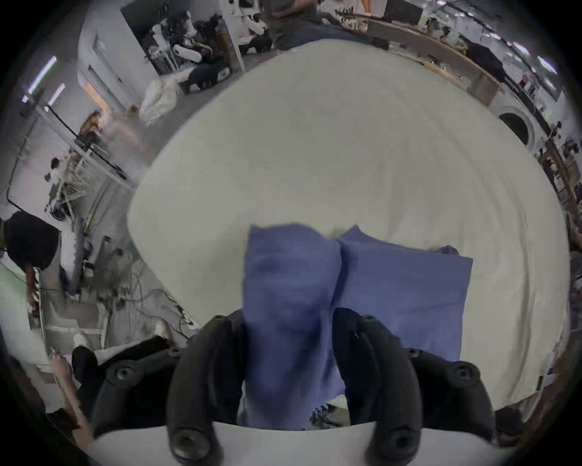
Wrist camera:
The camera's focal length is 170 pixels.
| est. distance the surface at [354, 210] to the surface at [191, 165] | 32 cm. |
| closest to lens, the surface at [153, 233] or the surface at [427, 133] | The surface at [427, 133]. |
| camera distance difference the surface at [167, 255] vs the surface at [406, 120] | 8 cm. |
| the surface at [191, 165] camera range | 29 cm. |
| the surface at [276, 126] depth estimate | 26 cm. |
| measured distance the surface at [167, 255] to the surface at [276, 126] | 33 cm. |
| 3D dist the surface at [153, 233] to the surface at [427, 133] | 58 cm. |
